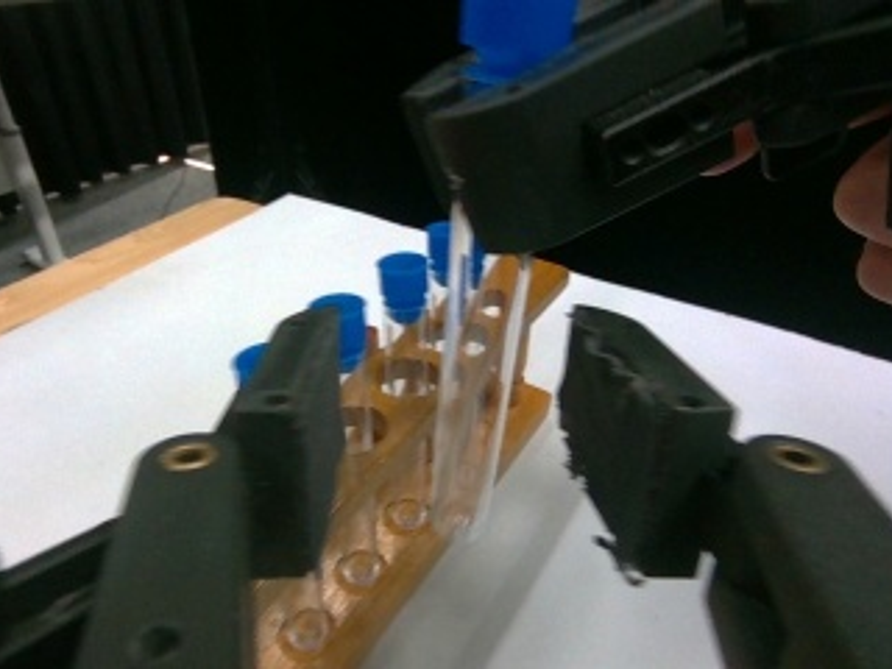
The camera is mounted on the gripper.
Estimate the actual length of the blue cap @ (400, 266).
~2.3 centimeters

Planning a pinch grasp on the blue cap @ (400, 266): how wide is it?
~1.5 centimeters

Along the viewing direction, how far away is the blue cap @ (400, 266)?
~19.3 centimeters

